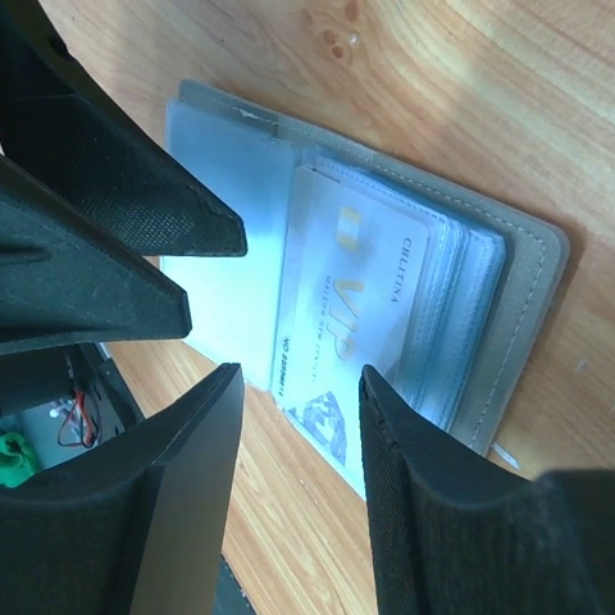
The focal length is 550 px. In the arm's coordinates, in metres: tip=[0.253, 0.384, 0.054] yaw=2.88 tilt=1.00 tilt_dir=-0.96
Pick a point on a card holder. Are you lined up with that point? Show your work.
Card holder: at (245, 147)
Where the gripper would land, going straight down: (351, 357)
Error right in the image ~ -0.052 m
Error up in the image ~ 0.059 m
Image right, in the arm's axes = (cos(yaw), sin(yaw)) = (cos(2.88), sin(2.88)) = (-0.966, 0.259)
Image up, in the arm's axes = (-sin(yaw), cos(yaw)) = (-0.259, -0.966)
Move = error right * image right + error up * image up = -0.052 * (-0.966, 0.259) + 0.059 * (-0.259, -0.966) = (0.035, -0.070) m
Target = tip + move = (0.253, 0.384) + (0.035, -0.070) = (0.288, 0.314) m
Distance to move = sqrt(0.035**2 + (-0.070)**2) = 0.078 m
Lined up (within 0.02 m)? 0.078 >= 0.02, so no
